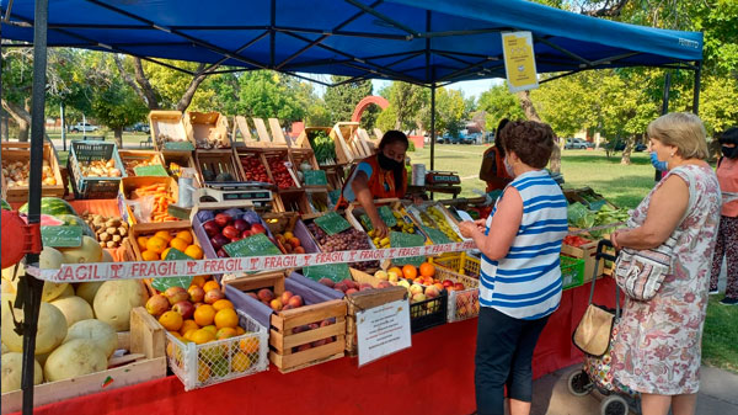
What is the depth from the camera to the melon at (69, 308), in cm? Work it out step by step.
Opposite edges: (50, 302), (94, 317)
Real span parallel to the image plane: about 23.1 cm
Span in the image = sqrt((94 - 50)^2 + (317 - 302)^2) = 46 px
Focal length: about 530 px
Depth = focal length * real span / span in the image = 530 * 23.1 / 46 = 266.2 cm
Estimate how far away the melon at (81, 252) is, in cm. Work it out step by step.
Opposite edges: (60, 251), (102, 248)
Real span parallel to the image plane: about 23.4 cm
Span in the image = sqrt((102 - 60)^2 + (251 - 248)^2) = 42 px
Depth = focal length * real span / span in the image = 530 * 23.4 / 42 = 295.3 cm
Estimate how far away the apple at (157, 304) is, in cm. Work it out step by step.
Opposite edges: (147, 311), (166, 298)
Real span parallel to the image plane: about 12.0 cm
Span in the image = sqrt((166 - 147)^2 + (311 - 298)^2) = 23 px
Depth = focal length * real span / span in the image = 530 * 12.0 / 23 = 276.5 cm
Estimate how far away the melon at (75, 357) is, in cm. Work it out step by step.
Opposite edges: (43, 371), (106, 355)
Real span parallel to the image plane: about 26.6 cm
Span in the image = sqrt((106 - 43)^2 + (371 - 355)^2) = 65 px
Depth = focal length * real span / span in the image = 530 * 26.6 / 65 = 216.9 cm
